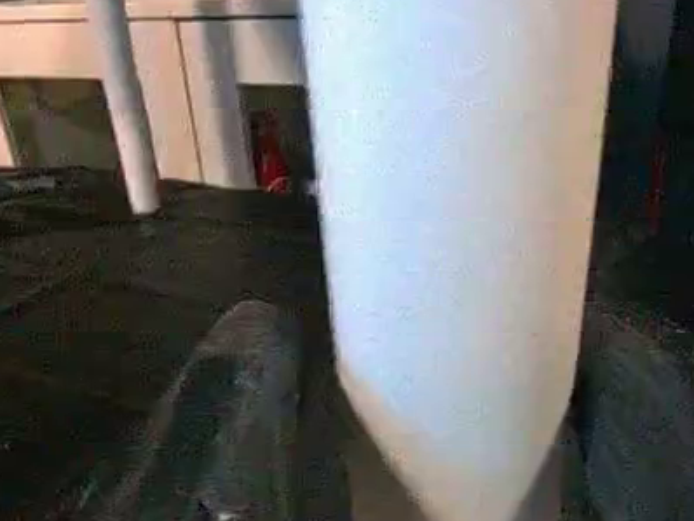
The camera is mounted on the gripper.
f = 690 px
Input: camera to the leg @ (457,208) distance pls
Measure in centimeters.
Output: 8.0
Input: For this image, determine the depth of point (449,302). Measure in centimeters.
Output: 8.4
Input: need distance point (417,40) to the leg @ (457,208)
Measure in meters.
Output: 0.019
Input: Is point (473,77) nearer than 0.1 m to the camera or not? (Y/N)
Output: Y.
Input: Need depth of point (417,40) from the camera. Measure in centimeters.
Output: 7.3
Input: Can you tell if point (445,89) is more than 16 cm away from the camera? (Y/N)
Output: N.
